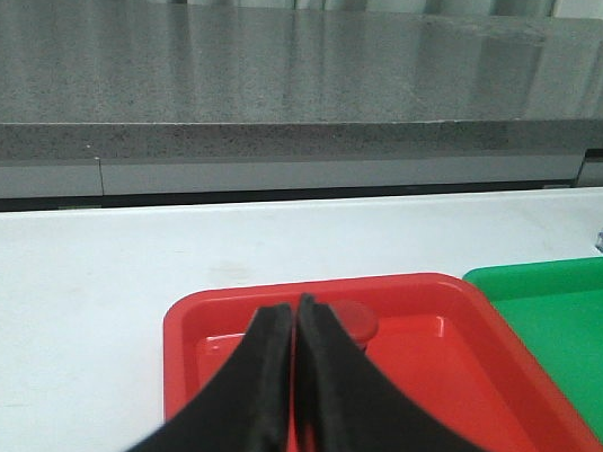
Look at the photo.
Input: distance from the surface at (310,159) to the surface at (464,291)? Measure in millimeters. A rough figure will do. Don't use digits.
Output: two hundred thirty-seven millimetres
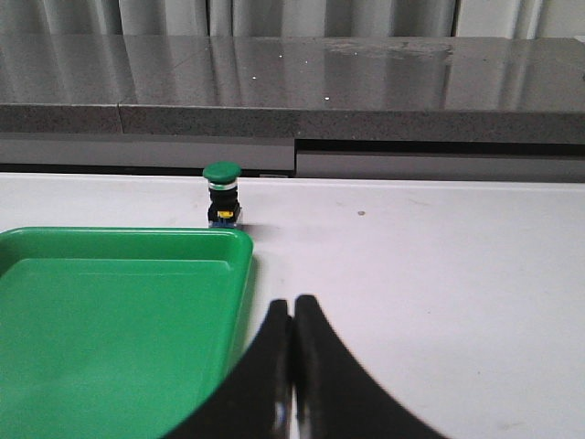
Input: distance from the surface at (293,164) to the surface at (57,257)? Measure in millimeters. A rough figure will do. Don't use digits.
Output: three hundred millimetres
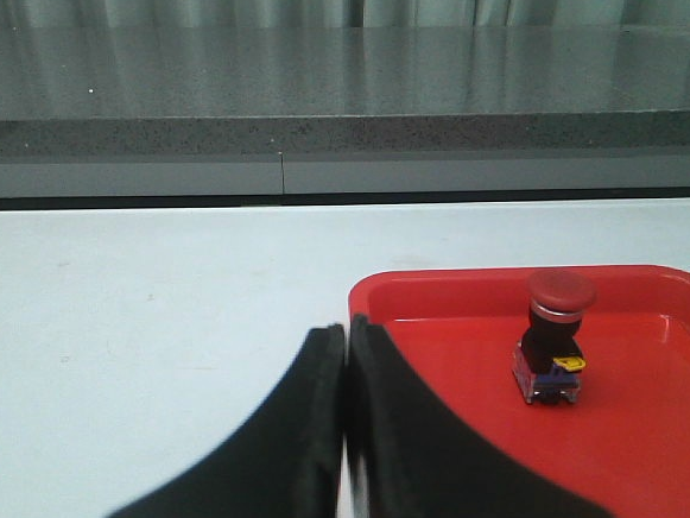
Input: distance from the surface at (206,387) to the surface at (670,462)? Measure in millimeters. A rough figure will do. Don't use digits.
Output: two hundred seventy-one millimetres
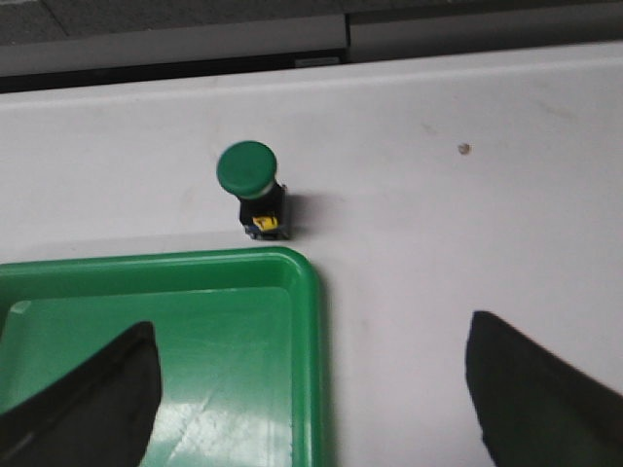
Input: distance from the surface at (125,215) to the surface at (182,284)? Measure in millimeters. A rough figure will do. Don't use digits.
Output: eighty-four millimetres
